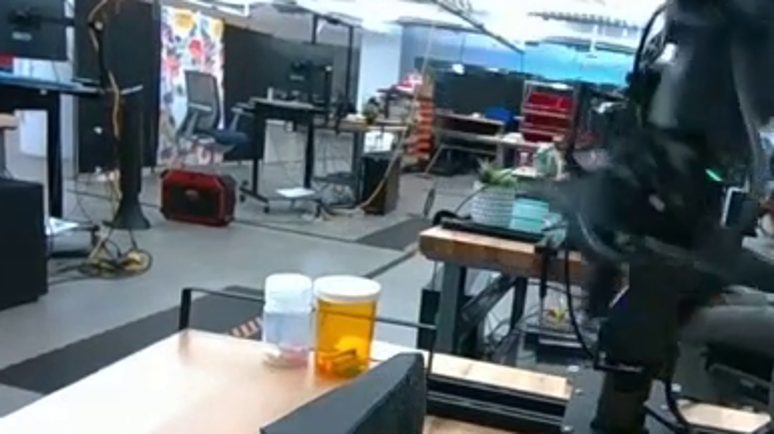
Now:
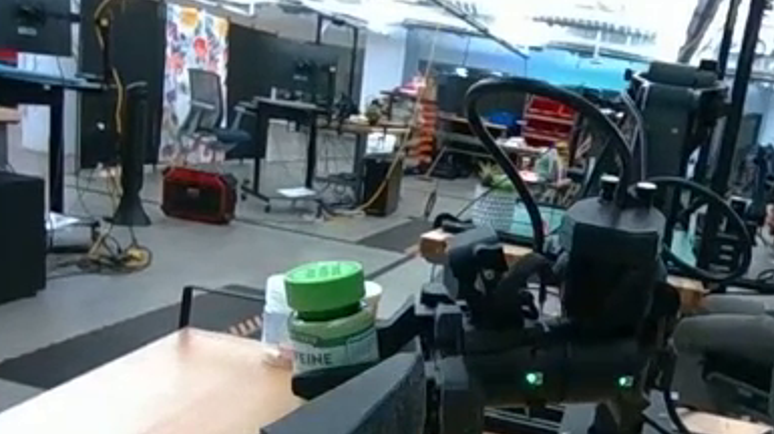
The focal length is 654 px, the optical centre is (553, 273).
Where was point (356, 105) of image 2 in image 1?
[353, 104]
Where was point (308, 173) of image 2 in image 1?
[306, 173]
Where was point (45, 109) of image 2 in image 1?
[41, 114]
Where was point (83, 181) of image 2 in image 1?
[82, 186]
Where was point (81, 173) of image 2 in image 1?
[80, 178]
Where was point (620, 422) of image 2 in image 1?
[622, 415]
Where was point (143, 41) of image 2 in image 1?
[138, 43]
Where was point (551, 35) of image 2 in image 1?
[547, 29]
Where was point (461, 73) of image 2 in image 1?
[457, 69]
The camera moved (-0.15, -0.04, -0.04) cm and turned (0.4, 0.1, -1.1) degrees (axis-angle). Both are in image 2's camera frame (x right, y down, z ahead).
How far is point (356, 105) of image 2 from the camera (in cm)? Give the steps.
Match in image 1: (353, 104)
Lens distortion: small
Without the rotation = (353, 104) rotated by (-0.4, -0.1, 1.1) degrees = (355, 105)
Shift in x = 355 − 356 = -1 px, too small to triangulate
Depth ≈ 564.1 cm
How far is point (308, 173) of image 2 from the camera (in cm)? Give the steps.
Match in image 1: (306, 173)
Lens distortion: small
Without the rotation = (306, 173) rotated by (-0.4, -0.1, 1.1) degrees = (307, 173)
Shift in x = 307 − 308 = -1 px, too small to triangulate
Depth ≈ 566.3 cm
